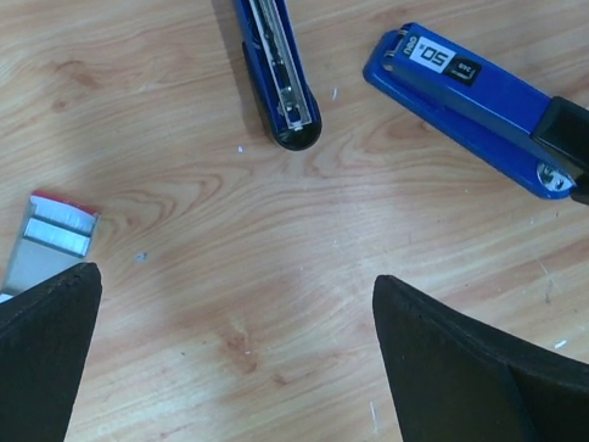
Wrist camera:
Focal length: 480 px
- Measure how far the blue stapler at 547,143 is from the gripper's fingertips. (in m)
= 0.191
